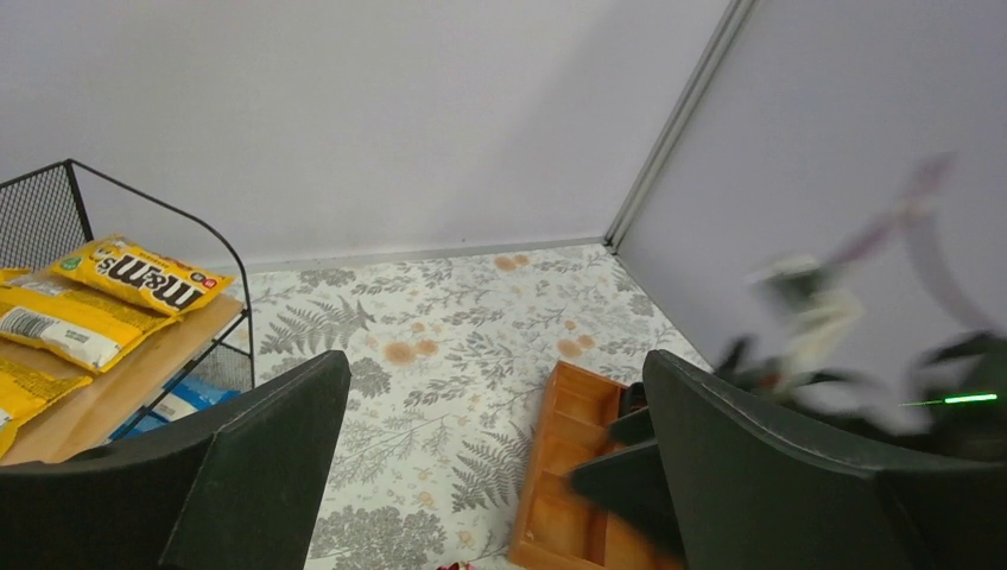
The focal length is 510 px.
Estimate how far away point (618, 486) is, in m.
0.275
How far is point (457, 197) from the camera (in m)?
0.828
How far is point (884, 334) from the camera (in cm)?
70.7
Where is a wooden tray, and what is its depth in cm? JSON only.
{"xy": [571, 537], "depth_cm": 55.7}
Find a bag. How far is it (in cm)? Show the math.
Location: (145, 278)
Edge pixels: (75, 250), (209, 300)
Size in the image = √((209 − 75)² + (300 − 250)²) = 143 px
Real size ≈ 11.6 cm
Distance from the camera = focal length × real size ÷ size in the image = 510 × 11.6 ÷ 143 = 41.4 cm
